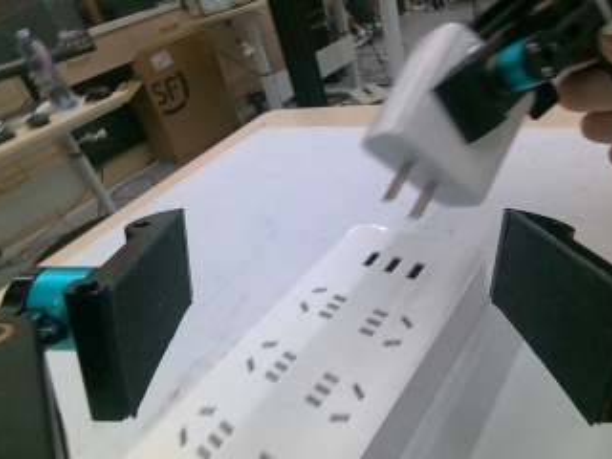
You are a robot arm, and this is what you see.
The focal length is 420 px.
(1) Work out how far the strip at x=358, y=335 is from the camera's viewpoint. (Unit: cm) Answer in JSON.
Solution: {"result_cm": 19.7}
(2) Which is farther from the spot the photo was taken from, the charger at x=442, y=115 or the surface at x=106, y=383? Answer in JSON.
Solution: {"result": "charger at x=442, y=115"}
(3) Is the distance from the camera to the surface at x=515, y=73 smaller than the distance from the camera to the surface at x=222, y=60? Answer in JSON.
Solution: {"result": true}
(4) What depth would a depth sensor at the camera report for the surface at x=586, y=371? (Unit: cm) Answer in JSON.
Solution: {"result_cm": 7.5}
(5) Which object has the greater depth, the surface at x=360, y=134 or the surface at x=502, y=50? Answer in JSON.
Solution: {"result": "surface at x=360, y=134"}
(6) What distance separates the charger at x=442, y=115 from the strip at x=358, y=335? (Unit: cm) Answer in JSON.
Solution: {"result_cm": 10.8}
